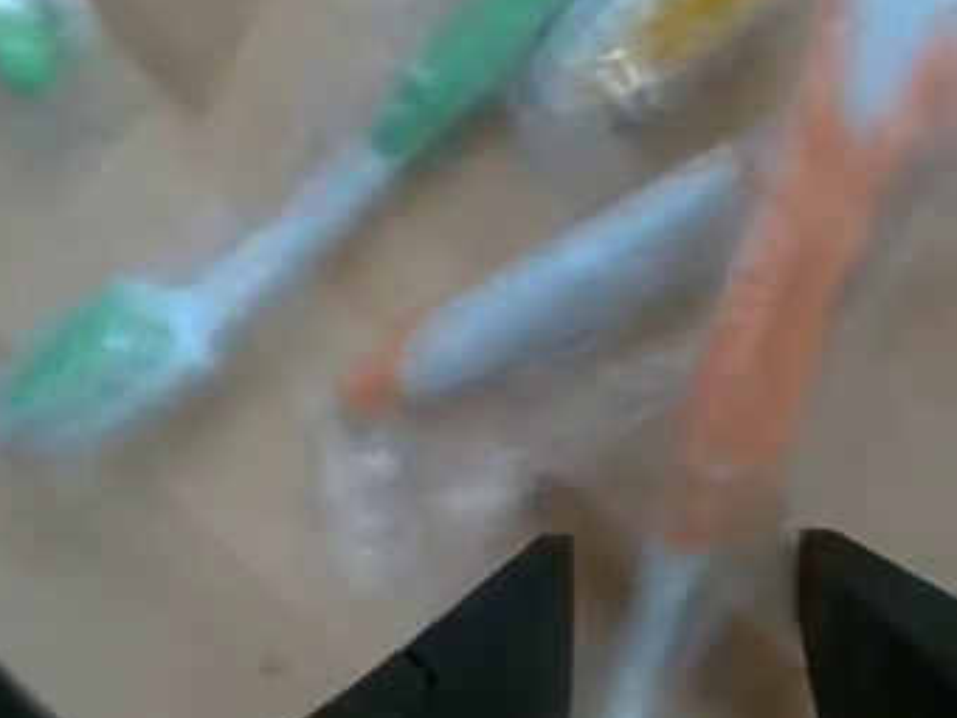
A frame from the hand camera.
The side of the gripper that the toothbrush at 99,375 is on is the left.
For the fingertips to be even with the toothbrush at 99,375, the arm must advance 3 cm.
